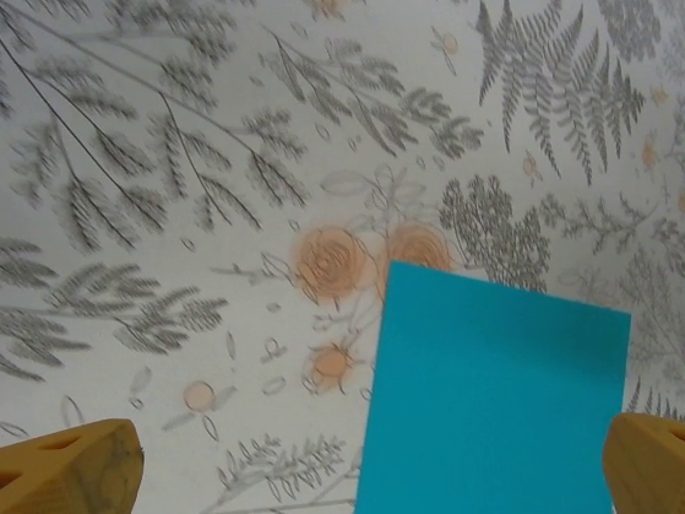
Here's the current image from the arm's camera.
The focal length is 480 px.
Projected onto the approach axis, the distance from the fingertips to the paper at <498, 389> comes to 11.6cm.
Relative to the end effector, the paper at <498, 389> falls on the right.
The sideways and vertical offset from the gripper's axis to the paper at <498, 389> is 6.3cm to the right and 8.6cm down.
